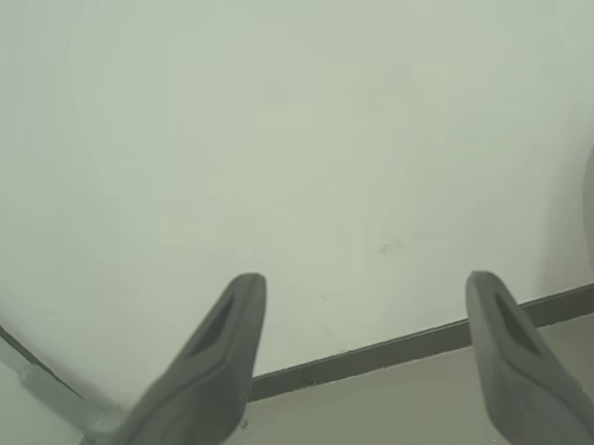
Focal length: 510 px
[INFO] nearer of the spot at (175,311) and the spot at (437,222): The spot at (437,222)
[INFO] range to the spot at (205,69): 0.591 m
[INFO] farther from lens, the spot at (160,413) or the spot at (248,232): The spot at (248,232)
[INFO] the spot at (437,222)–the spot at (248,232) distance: 0.252 m
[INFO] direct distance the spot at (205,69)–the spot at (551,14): 0.362 m
